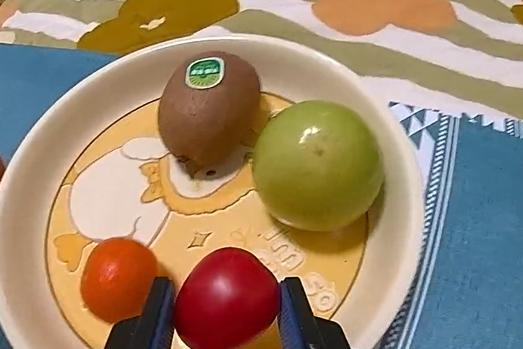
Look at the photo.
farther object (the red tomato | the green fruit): The green fruit.
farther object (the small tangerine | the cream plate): The cream plate.
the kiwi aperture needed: 6 cm.
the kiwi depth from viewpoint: 17 cm.
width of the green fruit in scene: 5 cm.
